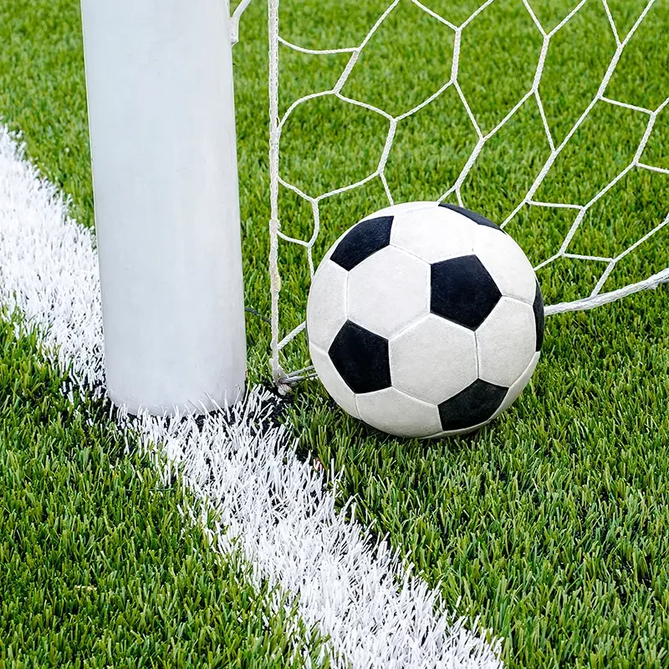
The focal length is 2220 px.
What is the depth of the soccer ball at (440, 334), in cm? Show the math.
Edge pixels: (306, 319), (544, 319)
Physical size ≈ 20.5 cm
Size in pixels = 544 - 306 = 238 px
Depth = focal length × physical size / size in pixels = 2220 × 20.5 / 238 = 191.2 cm
